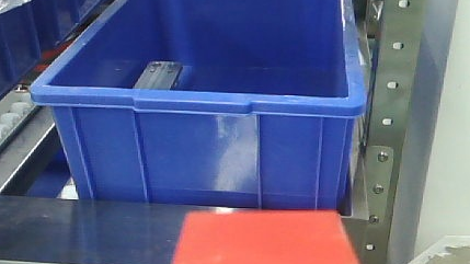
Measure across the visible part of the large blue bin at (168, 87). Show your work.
Real size ≈ 34.5 cm
Opposite edges: (33, 84), (364, 93)
Size in the image = √((364 − 33)² + (93 − 84)²) = 331 px
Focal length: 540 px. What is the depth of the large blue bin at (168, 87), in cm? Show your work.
Distance from the camera = focal length × real size / size in the image = 540 × 34.5 / 331 = 56.3 cm
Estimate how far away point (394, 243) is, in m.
0.96
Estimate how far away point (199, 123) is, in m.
0.57
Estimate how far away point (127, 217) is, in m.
0.61
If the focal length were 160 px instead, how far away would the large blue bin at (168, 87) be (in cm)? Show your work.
Distance from the camera = focal length × real size / size in the image = 160 × 34.5 / 331 = 16.7 cm
